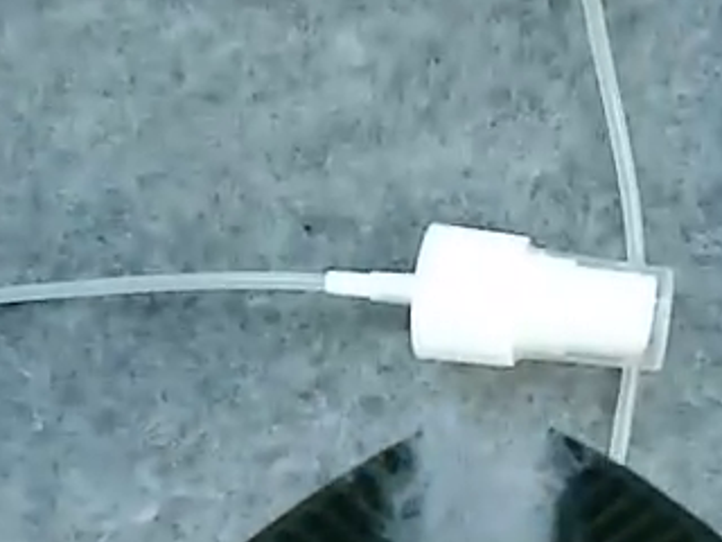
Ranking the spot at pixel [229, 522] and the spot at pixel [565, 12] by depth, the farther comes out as the spot at pixel [229, 522].
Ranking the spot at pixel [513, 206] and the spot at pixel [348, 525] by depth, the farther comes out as the spot at pixel [513, 206].
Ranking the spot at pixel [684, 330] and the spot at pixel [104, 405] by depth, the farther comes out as the spot at pixel [104, 405].
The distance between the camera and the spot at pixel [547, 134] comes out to 17.5 cm.
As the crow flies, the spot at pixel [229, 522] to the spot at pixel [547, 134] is 9.5 cm.
